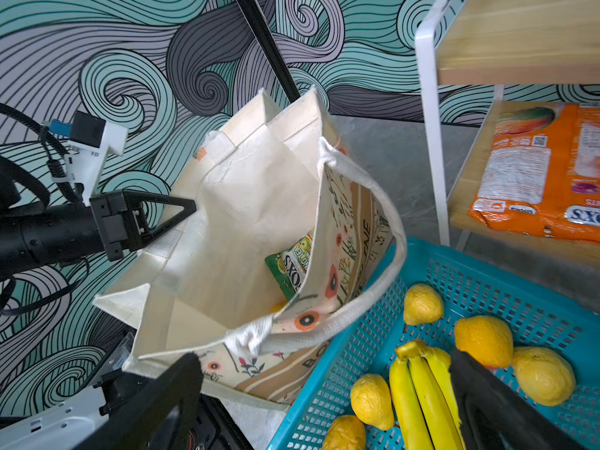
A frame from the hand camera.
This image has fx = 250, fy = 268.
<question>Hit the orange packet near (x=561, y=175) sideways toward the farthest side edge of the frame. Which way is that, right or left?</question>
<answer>Left.</answer>
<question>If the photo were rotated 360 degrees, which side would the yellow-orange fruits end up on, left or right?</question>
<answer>Right.</answer>
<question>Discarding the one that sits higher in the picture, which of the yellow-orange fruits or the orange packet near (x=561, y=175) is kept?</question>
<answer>The yellow-orange fruits.</answer>
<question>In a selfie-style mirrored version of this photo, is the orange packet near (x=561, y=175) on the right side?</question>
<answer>No.</answer>
